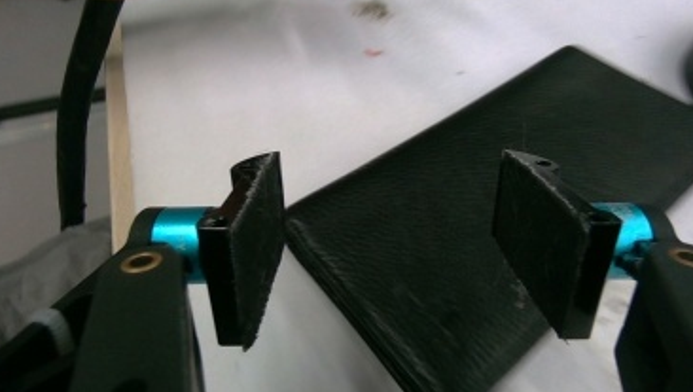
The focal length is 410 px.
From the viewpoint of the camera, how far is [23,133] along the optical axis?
4.238ft

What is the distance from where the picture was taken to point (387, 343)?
0.419 ft

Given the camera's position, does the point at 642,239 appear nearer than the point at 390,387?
Yes

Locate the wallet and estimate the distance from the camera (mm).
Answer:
(449, 252), 145 mm

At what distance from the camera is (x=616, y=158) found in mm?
170

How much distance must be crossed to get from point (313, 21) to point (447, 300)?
223 mm

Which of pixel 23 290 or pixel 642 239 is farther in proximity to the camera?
pixel 23 290

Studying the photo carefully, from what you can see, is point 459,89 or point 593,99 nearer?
point 593,99

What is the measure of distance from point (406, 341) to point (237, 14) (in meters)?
0.261

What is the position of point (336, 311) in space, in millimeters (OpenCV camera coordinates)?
(-4, 43, 151)

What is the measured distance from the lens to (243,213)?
8.3 centimetres

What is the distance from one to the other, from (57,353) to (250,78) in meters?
0.201

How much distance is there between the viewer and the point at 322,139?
8.25 inches

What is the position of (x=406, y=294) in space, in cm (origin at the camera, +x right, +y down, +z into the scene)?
(2.0, 3.3, 13.6)

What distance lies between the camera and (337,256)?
0.478ft

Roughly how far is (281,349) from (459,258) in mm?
70

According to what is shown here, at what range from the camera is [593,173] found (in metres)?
0.165

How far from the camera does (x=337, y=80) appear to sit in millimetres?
241
